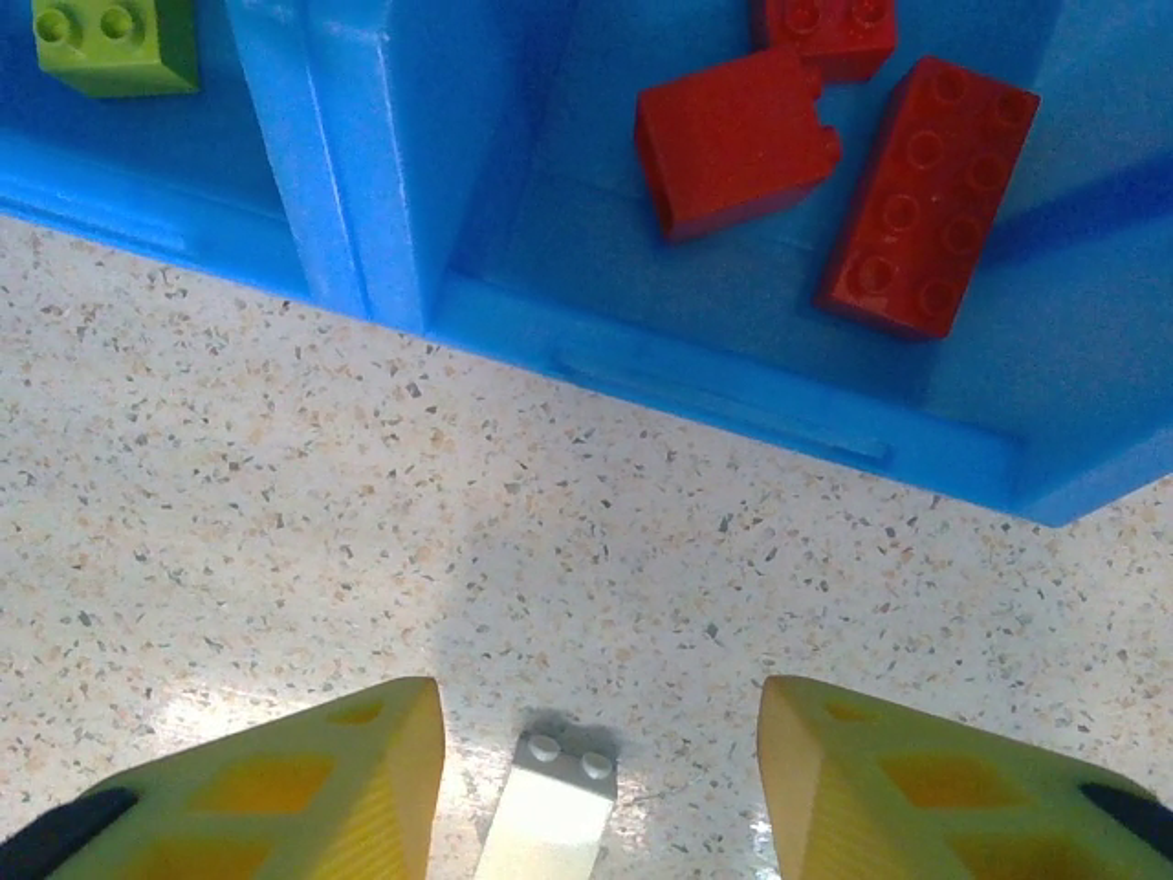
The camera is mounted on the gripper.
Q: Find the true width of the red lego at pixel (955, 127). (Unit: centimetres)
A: 3.4
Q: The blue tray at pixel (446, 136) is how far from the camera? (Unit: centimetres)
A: 12.5
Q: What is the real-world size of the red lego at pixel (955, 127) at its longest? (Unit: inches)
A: 2.5
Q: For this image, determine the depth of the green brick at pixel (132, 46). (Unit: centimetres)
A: 18.0
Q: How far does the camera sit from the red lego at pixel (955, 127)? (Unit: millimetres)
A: 176
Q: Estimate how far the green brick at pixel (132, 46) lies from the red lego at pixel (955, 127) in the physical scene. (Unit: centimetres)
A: 20.7
